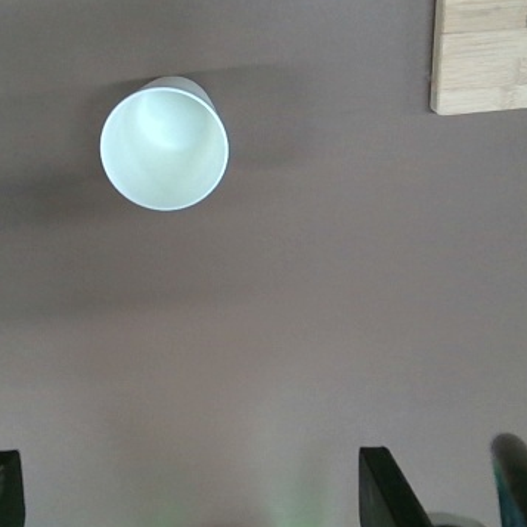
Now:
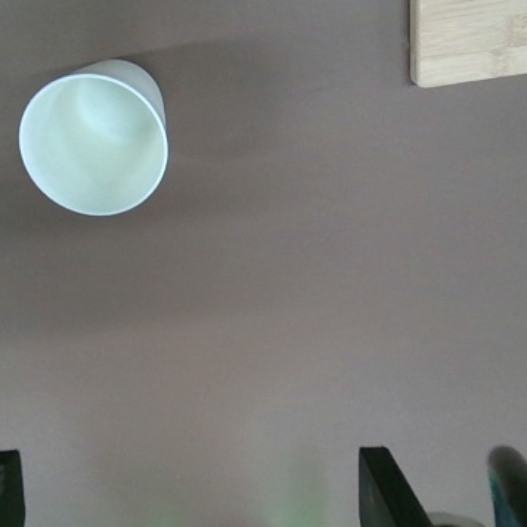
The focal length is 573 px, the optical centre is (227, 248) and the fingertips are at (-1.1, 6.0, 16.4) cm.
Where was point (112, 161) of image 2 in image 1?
[168, 165]
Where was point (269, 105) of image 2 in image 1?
[305, 123]
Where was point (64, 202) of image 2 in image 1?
[133, 198]
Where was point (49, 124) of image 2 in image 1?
[119, 131]
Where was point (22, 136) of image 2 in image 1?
[103, 140]
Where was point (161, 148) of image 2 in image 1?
[220, 155]
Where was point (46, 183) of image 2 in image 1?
[119, 182]
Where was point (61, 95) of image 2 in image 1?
[130, 105]
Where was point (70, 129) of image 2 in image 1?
[132, 135]
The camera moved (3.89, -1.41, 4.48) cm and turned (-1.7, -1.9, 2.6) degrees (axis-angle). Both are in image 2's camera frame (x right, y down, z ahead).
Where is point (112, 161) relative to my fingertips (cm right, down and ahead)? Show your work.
Same point in image 1: (168, 165)
Lens distortion: small
Without the rotation = (168, 165) rotated by (1.7, 1.9, -2.6) degrees = (183, 150)
Parallax in x = 183 - 112 = 71 px
Pixels from centre = 183 - 227 = -44 px
Depth = (focal length * move right - pixels from centre * move ahead) / parallax = (573 * 3.89 - (-44) * 4.48) / 71 = (2228.97 - (-197.12)) / 71 = 2426.09 / 71 = 34.2 cm
Right of the camera = (x - centre x) * depth / focal length = (112 - 227) * 34.2 / 573 = -6.9 cm
Down from the camera = (y - centre y) * depth / focal length = (161 - 248) * 34.2 / 573 = -5.2 cm
From the fingertips = (right, down, depth) - fingertips = (-6.9, -5.2, 34.2) - (-1.1, 6.0, 16.4) = (-5.8, -11.2, 17.8) cm
Is that point where the fingertips would close? no
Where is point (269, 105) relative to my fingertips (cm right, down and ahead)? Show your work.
Same point in image 1: (305, 123)
Lens distortion: small
Without the rotation = (305, 123) rotated by (1.7, 1.9, -2.6) degrees = (319, 101)
Parallax in x = 319 - 269 = 50 px
Pixels from centre = 319 - 227 = 92 px
Depth = (focal length * move right - pixels from centre * move ahead) / parallax = (573 * 3.89 - 92 * 4.48) / 50 = (2228.97 - 412.16) / 50 = 1816.81 / 50 = 36.3 cm
Right of the camera = (x - centre x) * depth / focal length = (269 - 227) * 36.3 / 573 = 2.7 cm
Down from the camera = (y - centre y) * depth / focal length = (105 - 248) * 36.3 / 573 = -9.1 cm
From the fingertips = (right, down, depth) - fingertips = (2.7, -9.1, 36.3) - (-1.1, 6.0, 16.4) = (3.8, -15.1, 19.9) cm
Is that point where the fingertips would close? no
